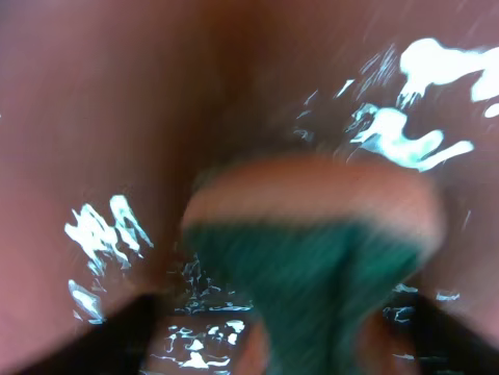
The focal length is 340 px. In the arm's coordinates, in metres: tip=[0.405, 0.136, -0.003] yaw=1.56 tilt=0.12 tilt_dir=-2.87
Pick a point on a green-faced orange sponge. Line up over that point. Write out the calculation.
Green-faced orange sponge: at (311, 228)
Where the gripper would land: (281, 308)
Gap right in the image ≈ 0.007 m
Gap up in the image ≈ 0.031 m
Image right, in the arm's axes = (cos(yaw), sin(yaw)) = (cos(1.56), sin(1.56)) = (0.011, 1.000)
Image up, in the arm's axes = (-sin(yaw), cos(yaw)) = (-1.000, 0.011)
Move = gap right × image right + gap up × image up = 0.007 × (0.011, 1.000) + 0.031 × (-1.000, 0.011) = (-0.031, 0.007) m
New position = tip + move = (0.405, 0.136) + (-0.031, 0.007) = (0.374, 0.143) m
Length of the move = √((-0.031)² + 0.007²) = 0.032 m
Lined up already (within 0.02 m)? 0.032 ≥ 0.02, so no
